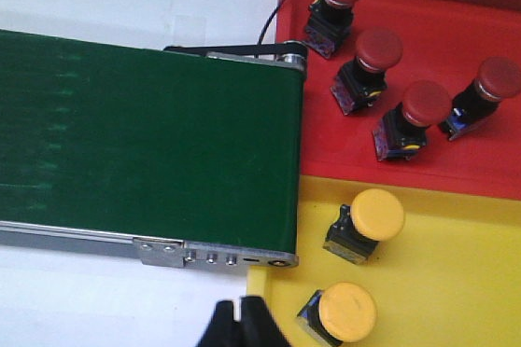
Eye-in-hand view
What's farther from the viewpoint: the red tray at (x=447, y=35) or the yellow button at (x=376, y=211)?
The red tray is farther.

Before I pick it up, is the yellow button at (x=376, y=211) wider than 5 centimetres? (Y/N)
N

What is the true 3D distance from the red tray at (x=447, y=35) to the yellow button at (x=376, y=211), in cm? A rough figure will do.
Looks like 27 centimetres.

